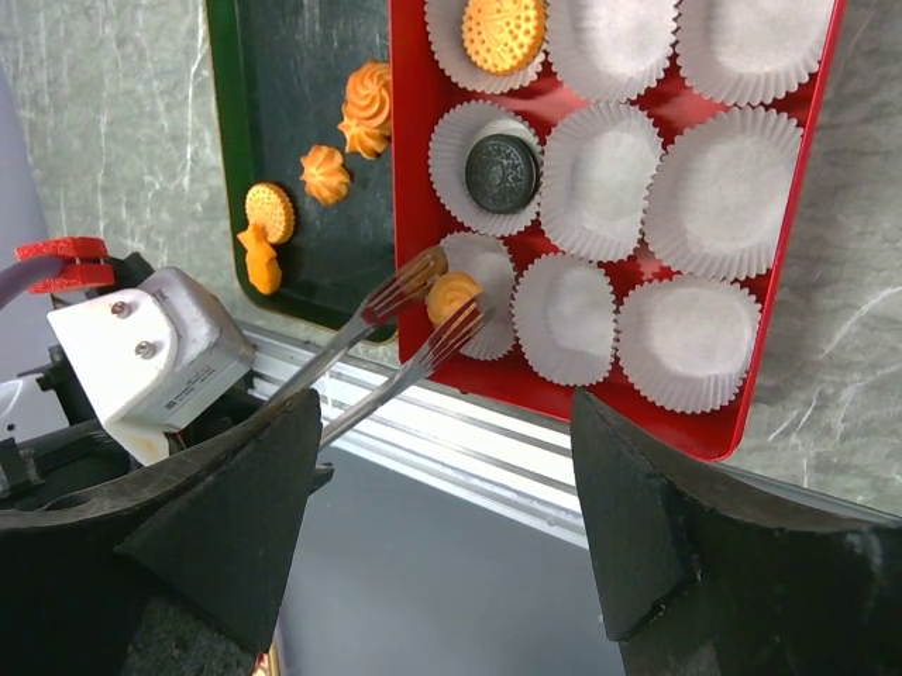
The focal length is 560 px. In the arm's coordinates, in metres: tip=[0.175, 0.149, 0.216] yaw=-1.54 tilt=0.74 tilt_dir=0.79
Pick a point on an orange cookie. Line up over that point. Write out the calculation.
Orange cookie: at (502, 28)
Where the gripper would land: (651, 257)
Gap right in the image: about -0.089 m
Gap up in the image: about 0.120 m
Image right, in the arm's axes = (cos(yaw), sin(yaw)) = (cos(-1.54), sin(-1.54)) = (0.031, -1.000)
Image up, in the arm's axes = (-sin(yaw), cos(yaw)) = (1.000, 0.031)
Move = gap right * image right + gap up * image up = -0.089 * (0.031, -1.000) + 0.120 * (1.000, 0.031) = (0.117, 0.093) m
Target = tip + move = (0.175, 0.149) + (0.117, 0.093) = (0.292, 0.242) m
Length of the move = sqrt(0.117^2 + 0.093^2) = 0.149 m
Lined up before moving (within 0.02 m)? 0.149 >= 0.02, so no
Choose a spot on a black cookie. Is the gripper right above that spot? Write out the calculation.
Black cookie: at (502, 165)
Where the gripper would land: (651, 257)
Gap right in the image: about -0.088 m
Gap up in the image: about 0.048 m
Image right, in the arm's axes = (cos(yaw), sin(yaw)) = (cos(-1.54), sin(-1.54)) = (0.031, -1.000)
Image up, in the arm's axes = (-sin(yaw), cos(yaw)) = (1.000, 0.031)
Move = gap right * image right + gap up * image up = -0.088 * (0.031, -1.000) + 0.048 * (1.000, 0.031) = (0.045, 0.089) m
Target = tip + move = (0.175, 0.149) + (0.045, 0.089) = (0.220, 0.238) m
Length of the move = sqrt(0.045^2 + 0.089^2) = 0.100 m
Lined up (within 0.02 m)? 0.100 >= 0.02, so no
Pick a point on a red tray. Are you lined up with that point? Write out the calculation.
Red tray: at (424, 92)
Where the gripper would land: (651, 257)
Gap right in the image: about -0.128 m
Gap up in the image: about 0.088 m
Image right, in the arm's axes = (cos(yaw), sin(yaw)) = (cos(-1.54), sin(-1.54)) = (0.031, -1.000)
Image up, in the arm's axes = (-sin(yaw), cos(yaw)) = (1.000, 0.031)
Move = gap right * image right + gap up * image up = -0.128 * (0.031, -1.000) + 0.088 * (1.000, 0.031) = (0.084, 0.131) m
Target = tip + move = (0.175, 0.149) + (0.084, 0.131) = (0.259, 0.280) m
Length of the move = sqrt(0.084^2 + 0.131^2) = 0.156 m
Lined up (within 0.02 m)? 0.156 >= 0.02, so no
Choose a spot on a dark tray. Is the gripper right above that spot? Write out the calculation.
Dark tray: at (286, 55)
Where the gripper would land: (651, 257)
Gap right in the image: about -0.273 m
Gap up in the image: about 0.118 m
Image right, in the arm's axes = (cos(yaw), sin(yaw)) = (cos(-1.54), sin(-1.54)) = (0.031, -1.000)
Image up, in the arm's axes = (-sin(yaw), cos(yaw)) = (1.000, 0.031)
Move = gap right * image right + gap up * image up = -0.273 * (0.031, -1.000) + 0.118 * (1.000, 0.031) = (0.110, 0.277) m
Target = tip + move = (0.175, 0.149) + (0.110, 0.277) = (0.285, 0.426) m
Length of the move = sqrt(0.110^2 + 0.277^2) = 0.298 m
Lined up (within 0.02 m)? 0.298 >= 0.02, so no
